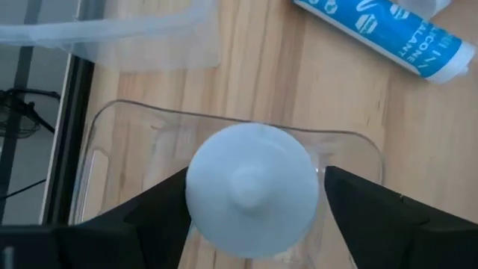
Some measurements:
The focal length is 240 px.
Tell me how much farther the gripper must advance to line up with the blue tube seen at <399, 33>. 18.0 centimeters.
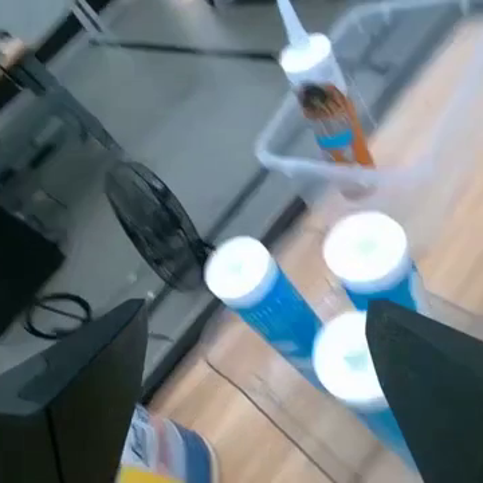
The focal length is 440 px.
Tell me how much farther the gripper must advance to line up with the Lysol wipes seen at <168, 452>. 20.2 centimeters.
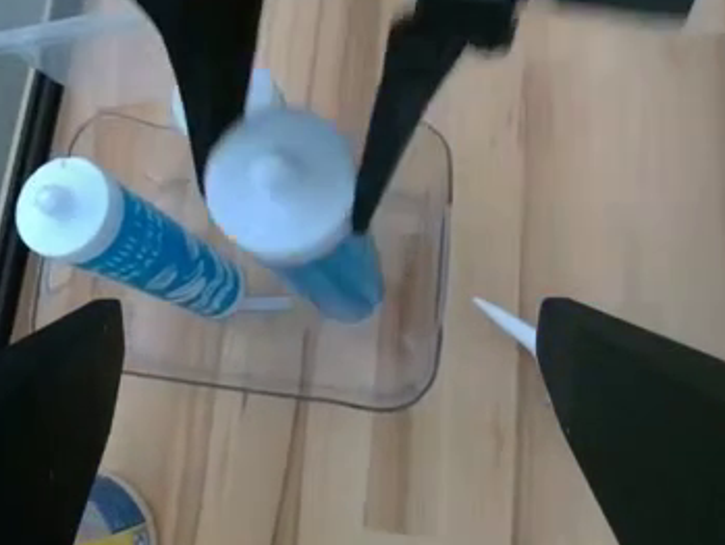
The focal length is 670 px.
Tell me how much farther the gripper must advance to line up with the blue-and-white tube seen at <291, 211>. 9.5 centimeters.
